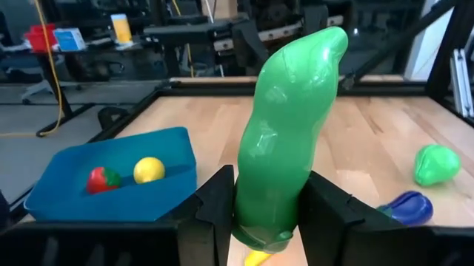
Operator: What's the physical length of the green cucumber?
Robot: About 3.3 inches
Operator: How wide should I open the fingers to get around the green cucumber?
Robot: About 1.0 inches
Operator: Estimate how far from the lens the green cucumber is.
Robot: About 3.1 inches
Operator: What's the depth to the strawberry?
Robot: About 12.7 inches
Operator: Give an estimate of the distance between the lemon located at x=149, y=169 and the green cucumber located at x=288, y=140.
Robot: About 11.7 inches
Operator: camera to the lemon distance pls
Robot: About 13.2 inches
